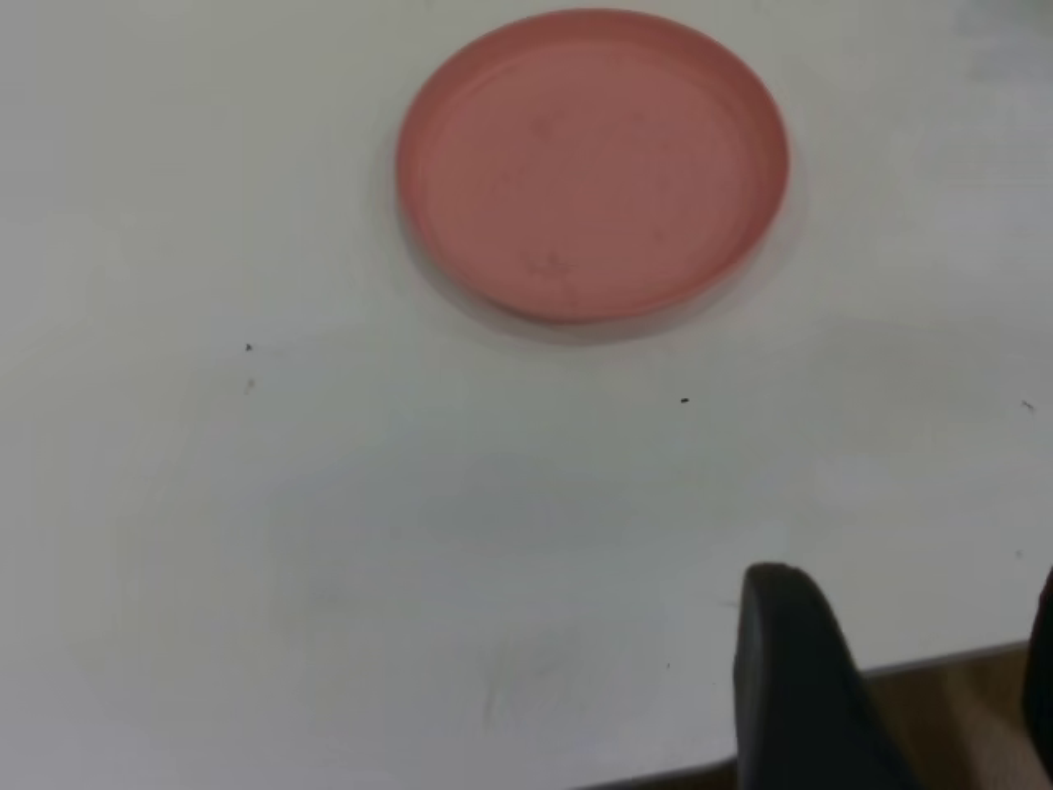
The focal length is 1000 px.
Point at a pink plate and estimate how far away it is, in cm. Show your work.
Location: (594, 157)
Edges: (397, 165), (787, 165)
Size in the image = 787 - 397 = 390 px
Physical size: about 19.6 cm
Depth = focal length * physical size / size in the image = 1000 * 19.6 / 390 = 50.3 cm
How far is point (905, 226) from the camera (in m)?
0.502
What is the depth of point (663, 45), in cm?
54.5
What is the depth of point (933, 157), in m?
0.519
